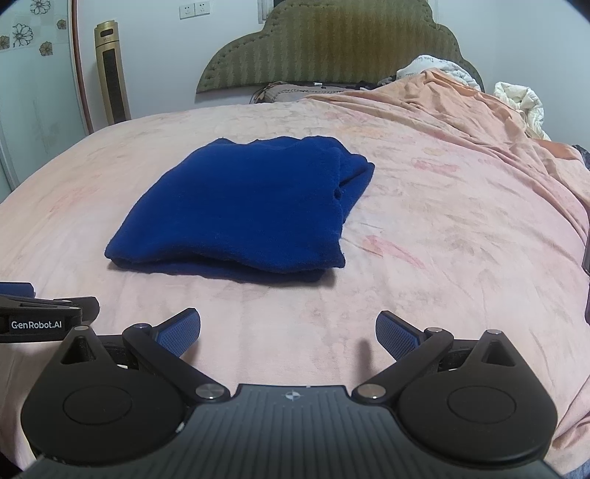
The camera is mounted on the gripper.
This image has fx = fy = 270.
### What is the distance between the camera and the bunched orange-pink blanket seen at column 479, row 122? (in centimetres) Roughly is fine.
55 cm

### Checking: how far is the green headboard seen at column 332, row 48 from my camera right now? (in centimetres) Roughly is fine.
129 cm

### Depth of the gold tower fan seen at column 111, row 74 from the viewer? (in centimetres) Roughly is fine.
94 cm

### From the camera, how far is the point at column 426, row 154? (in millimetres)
412 mm

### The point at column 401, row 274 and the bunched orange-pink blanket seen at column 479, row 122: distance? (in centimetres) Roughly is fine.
64 cm

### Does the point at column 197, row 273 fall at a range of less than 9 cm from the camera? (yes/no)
No

